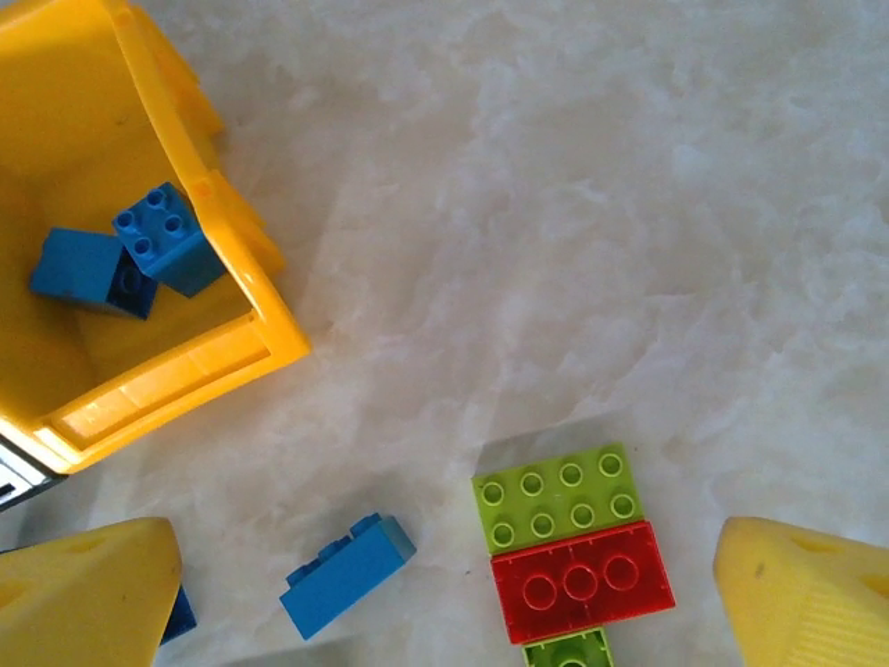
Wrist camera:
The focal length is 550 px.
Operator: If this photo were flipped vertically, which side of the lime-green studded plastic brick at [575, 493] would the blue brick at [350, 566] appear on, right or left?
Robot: left
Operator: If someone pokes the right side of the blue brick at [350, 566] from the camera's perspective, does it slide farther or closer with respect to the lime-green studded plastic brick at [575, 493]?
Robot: farther
